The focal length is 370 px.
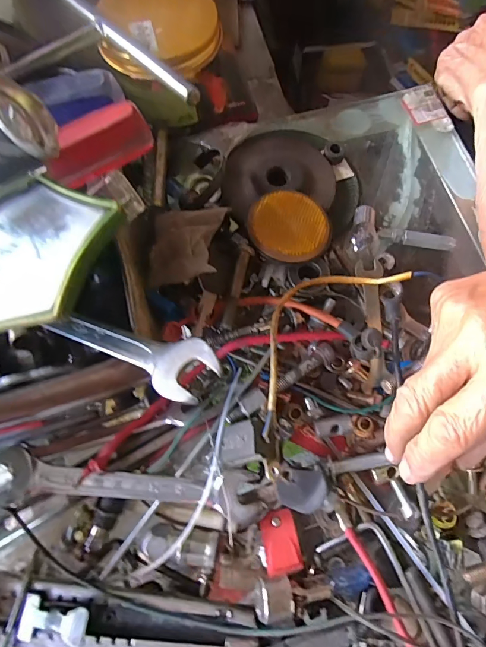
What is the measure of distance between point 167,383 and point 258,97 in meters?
0.41

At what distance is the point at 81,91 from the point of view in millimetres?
207

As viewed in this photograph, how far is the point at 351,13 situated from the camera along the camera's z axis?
4.316 ft

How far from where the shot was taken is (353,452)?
21.8cm

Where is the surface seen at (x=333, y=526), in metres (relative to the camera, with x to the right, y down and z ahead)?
(0.053, 0.117, 0.204)

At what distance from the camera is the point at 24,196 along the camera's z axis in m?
0.18

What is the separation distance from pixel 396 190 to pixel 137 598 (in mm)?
311

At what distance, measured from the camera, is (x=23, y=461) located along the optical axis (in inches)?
8.64

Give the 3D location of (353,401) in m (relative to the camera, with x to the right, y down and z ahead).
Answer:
(0.070, 0.049, 0.223)

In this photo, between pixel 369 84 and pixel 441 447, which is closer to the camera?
pixel 441 447

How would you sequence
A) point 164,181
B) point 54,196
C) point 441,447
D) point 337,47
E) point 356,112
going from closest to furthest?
point 441,447 → point 54,196 → point 164,181 → point 356,112 → point 337,47

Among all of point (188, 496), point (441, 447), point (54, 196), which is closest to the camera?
point (441, 447)

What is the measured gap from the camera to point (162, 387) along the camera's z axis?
0.17 meters

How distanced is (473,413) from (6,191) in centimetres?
22.5

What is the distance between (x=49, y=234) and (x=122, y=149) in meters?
0.07

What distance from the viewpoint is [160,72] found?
0.22m

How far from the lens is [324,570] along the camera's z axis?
0.20 metres

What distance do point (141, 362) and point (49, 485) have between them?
0.09 meters

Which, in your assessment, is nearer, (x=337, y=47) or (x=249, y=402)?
(x=249, y=402)

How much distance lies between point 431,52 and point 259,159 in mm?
1122

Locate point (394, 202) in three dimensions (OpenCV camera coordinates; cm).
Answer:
(11.8, -9.3, 27.3)

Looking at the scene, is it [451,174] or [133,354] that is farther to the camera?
[451,174]

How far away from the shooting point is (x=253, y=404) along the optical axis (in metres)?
0.21
